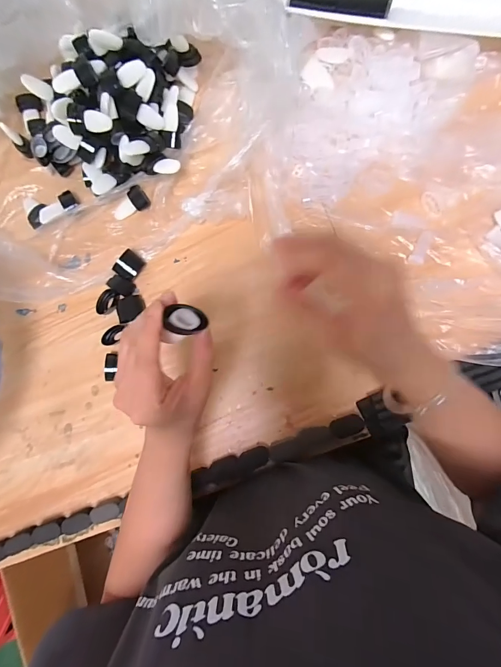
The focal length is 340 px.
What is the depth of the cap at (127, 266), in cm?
42.4
